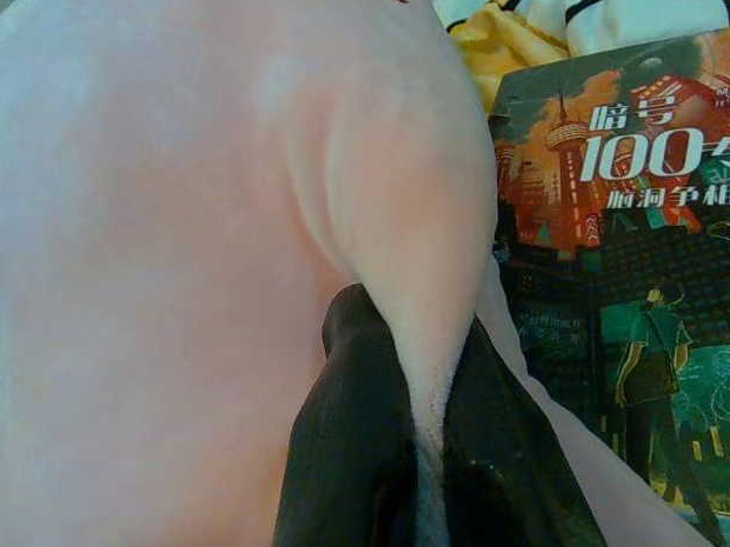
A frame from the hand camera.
Which of these is closer to the viewer: the dark book seen at (610, 260) or the surface at (699, 399)? Format: JSON Answer: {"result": "surface at (699, 399)"}
which one closer to camera, the surface at (416, 312) or the surface at (518, 237)? Format: JSON Answer: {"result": "surface at (416, 312)"}
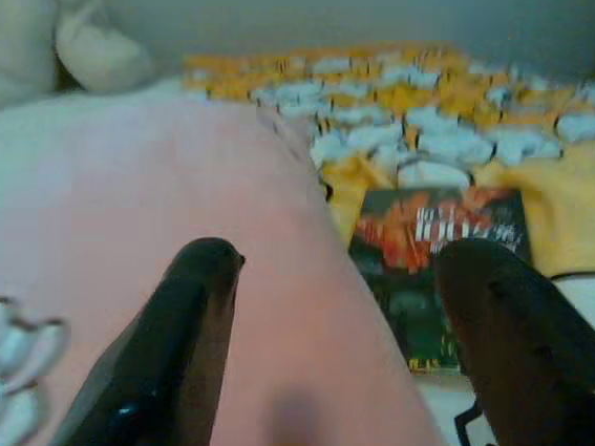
Which of these is closer to the viewer: the surface at (28, 431) or the surface at (513, 305)? Format: JSON Answer: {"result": "surface at (513, 305)"}
which one closer to camera, the surface at (252, 216) or the surface at (92, 344)? Format: JSON Answer: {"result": "surface at (92, 344)"}
